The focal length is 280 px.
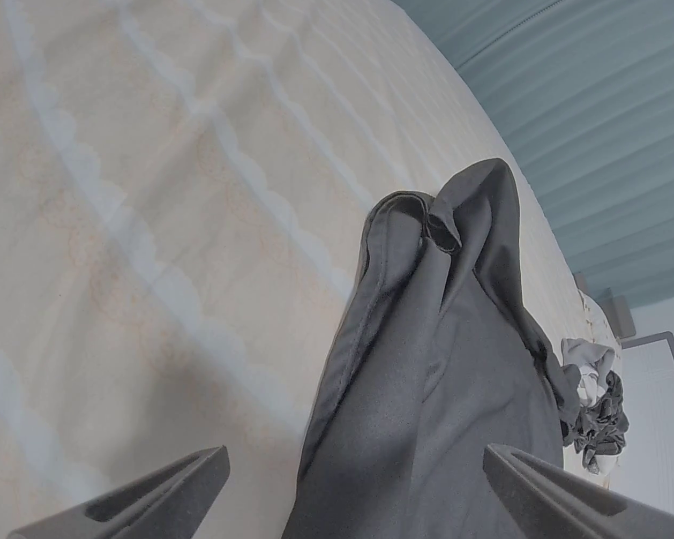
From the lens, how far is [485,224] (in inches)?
9.79

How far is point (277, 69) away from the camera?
0.203m

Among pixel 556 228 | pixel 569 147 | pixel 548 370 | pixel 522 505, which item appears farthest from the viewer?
pixel 556 228

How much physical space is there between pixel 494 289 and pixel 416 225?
5.57 inches

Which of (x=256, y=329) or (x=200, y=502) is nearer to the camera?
(x=200, y=502)

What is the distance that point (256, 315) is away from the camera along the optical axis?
0.402 ft

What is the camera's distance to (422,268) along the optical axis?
0.196 metres

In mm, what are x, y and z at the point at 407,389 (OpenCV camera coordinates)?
(38, 63, 135)

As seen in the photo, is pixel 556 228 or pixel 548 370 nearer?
pixel 548 370

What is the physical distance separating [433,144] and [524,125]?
4.106ft

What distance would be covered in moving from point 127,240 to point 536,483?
0.163m

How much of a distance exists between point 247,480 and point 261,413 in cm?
2.9

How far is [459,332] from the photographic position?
21.8 cm

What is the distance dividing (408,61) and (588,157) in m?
1.220

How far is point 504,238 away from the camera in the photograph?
0.844 ft

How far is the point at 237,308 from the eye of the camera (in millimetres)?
119

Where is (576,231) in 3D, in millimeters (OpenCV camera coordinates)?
(1305, -261, 1231)

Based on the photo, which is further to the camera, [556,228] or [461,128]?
[556,228]

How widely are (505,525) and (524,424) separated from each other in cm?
11.7

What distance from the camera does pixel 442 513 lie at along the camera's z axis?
0.438 ft

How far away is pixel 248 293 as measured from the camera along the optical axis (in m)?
0.125

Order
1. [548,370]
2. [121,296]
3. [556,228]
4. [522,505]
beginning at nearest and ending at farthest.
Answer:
1. [522,505]
2. [121,296]
3. [548,370]
4. [556,228]

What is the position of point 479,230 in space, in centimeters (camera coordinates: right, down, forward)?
(13.2, -4.0, 24.4)
